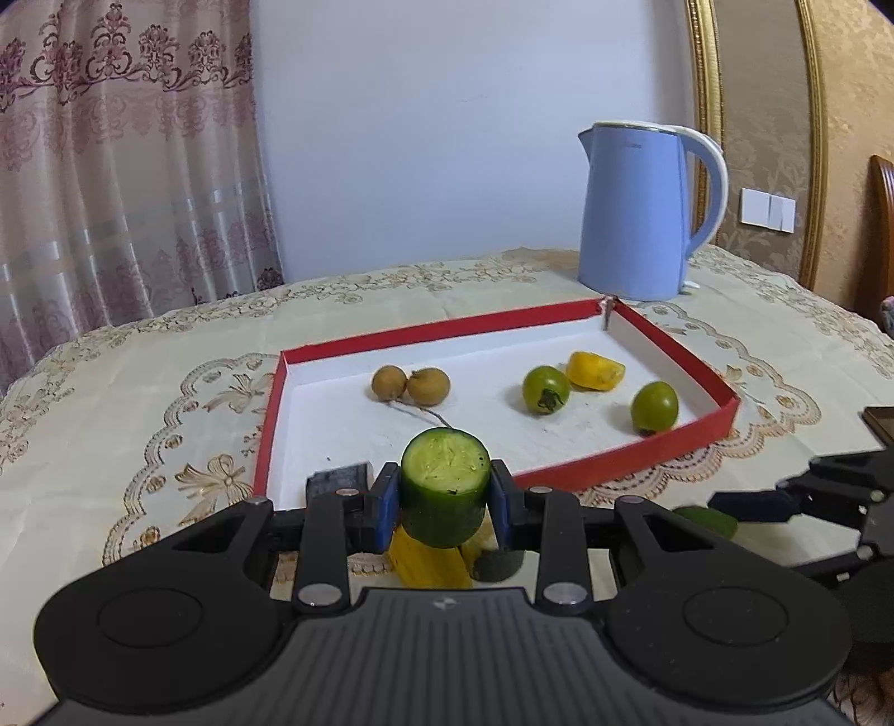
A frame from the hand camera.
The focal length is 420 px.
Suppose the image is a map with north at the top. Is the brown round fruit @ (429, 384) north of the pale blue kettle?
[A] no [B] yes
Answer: A
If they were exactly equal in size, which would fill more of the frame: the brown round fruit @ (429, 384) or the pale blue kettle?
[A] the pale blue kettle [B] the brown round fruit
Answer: B
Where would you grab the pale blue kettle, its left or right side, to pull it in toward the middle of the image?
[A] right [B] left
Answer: B
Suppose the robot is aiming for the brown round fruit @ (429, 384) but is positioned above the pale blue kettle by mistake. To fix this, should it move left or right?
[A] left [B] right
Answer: A
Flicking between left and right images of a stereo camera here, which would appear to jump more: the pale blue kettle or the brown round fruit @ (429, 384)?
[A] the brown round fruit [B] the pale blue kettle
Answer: A
